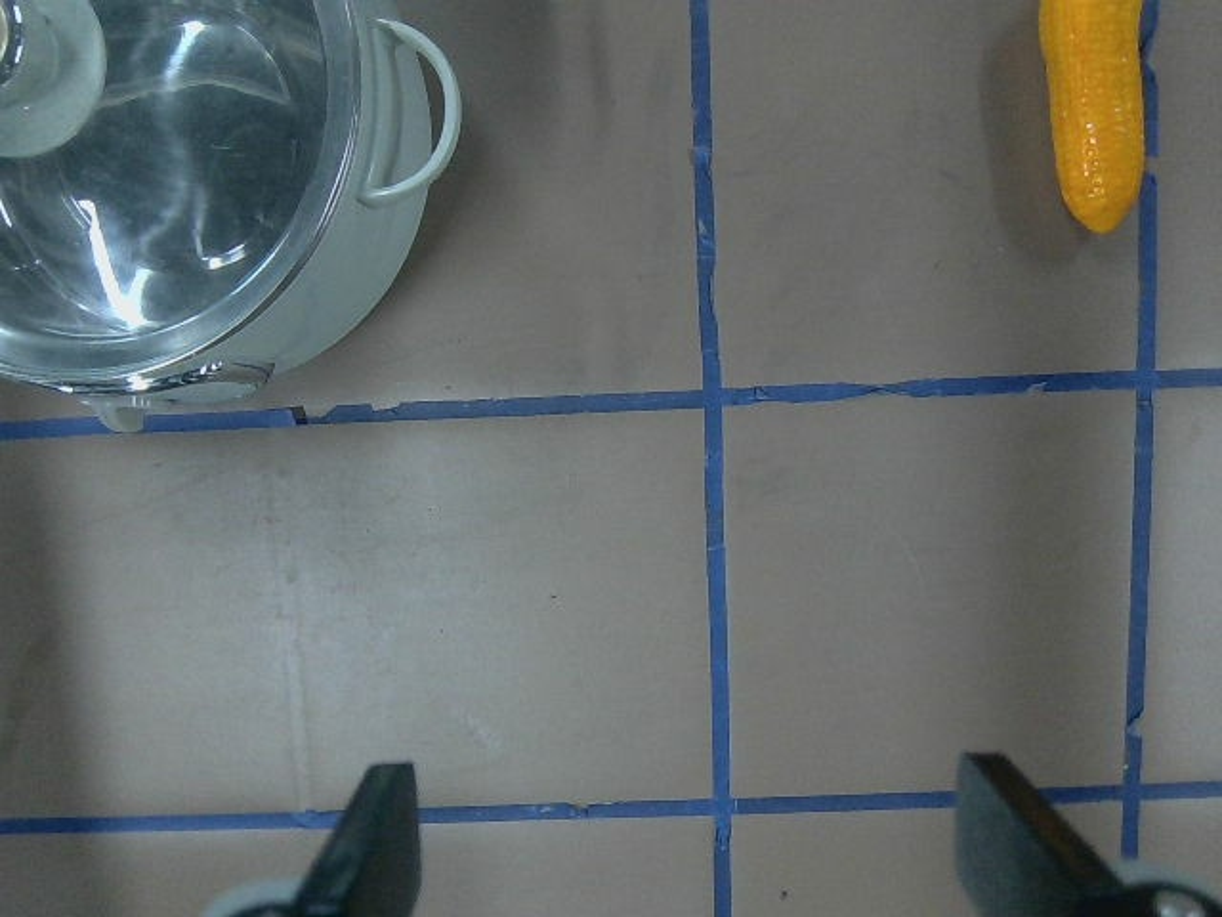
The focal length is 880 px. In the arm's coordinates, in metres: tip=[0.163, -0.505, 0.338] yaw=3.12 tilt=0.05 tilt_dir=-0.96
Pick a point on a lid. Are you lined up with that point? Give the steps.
Lid: pixel (159, 218)
Spot straight below the gripper: (657, 530)
Offset right in the picture ≈ -0.229 m
Offset up in the picture ≈ 0.160 m
Picture right, in the arm's axes = (cos(yaw), sin(yaw)) = (cos(3.12), sin(3.12)) = (-1.000, 0.022)
Picture up, in the arm's axes = (-sin(yaw), cos(yaw)) = (-0.022, -1.000)
Move = offset right * picture right + offset up * picture up = -0.229 * (-1.000, 0.022) + 0.160 * (-0.022, -1.000) = (0.225, -0.165) m
Goal = tip + move = (0.163, -0.505) + (0.225, -0.165) = (0.388, -0.670) m
Length of the move = sqrt(0.225^2 + (-0.165)^2) = 0.279 m
Lined up (within 0.02 m)? 0.279 >= 0.02, so no
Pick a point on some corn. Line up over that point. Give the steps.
Corn: pixel (1089, 37)
Spot straight below the gripper: (657, 530)
Offset right in the picture ≈ 0.213 m
Offset up in the picture ≈ 0.246 m
Picture right, in the arm's axes = (cos(yaw), sin(yaw)) = (cos(3.12), sin(3.12)) = (-1.000, 0.022)
Picture up, in the arm's axes = (-sin(yaw), cos(yaw)) = (-0.022, -1.000)
Move = offset right * picture right + offset up * picture up = 0.213 * (-1.000, 0.022) + 0.246 * (-0.022, -1.000) = (-0.218, -0.241) m
Goal = tip + move = (0.163, -0.505) + (-0.218, -0.241) = (-0.055, -0.746) m
Length of the move = sqrt((-0.218)^2 + (-0.241)^2) = 0.325 m
Already lined up (within 0.02 m)? 0.325 >= 0.02, so no
